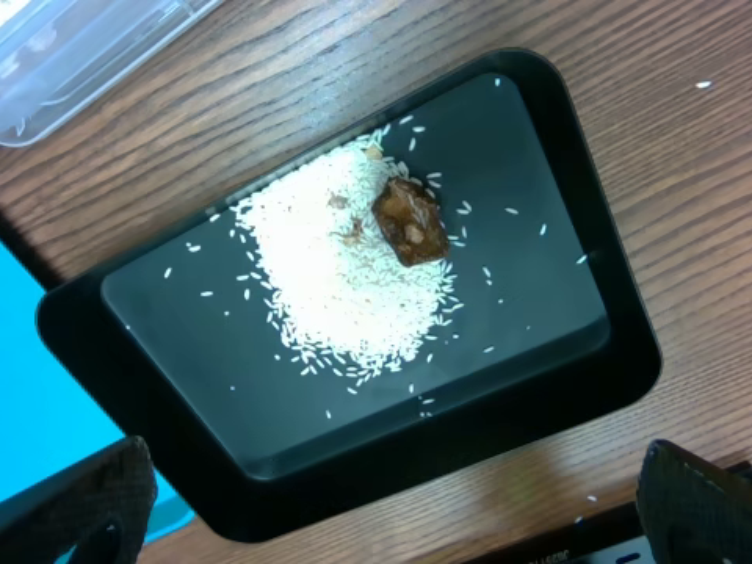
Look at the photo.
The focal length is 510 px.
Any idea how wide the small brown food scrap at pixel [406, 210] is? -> It's about 29 mm across.
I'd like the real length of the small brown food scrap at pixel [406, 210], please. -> 43 mm.
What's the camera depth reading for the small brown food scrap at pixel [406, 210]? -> The depth is 241 mm.
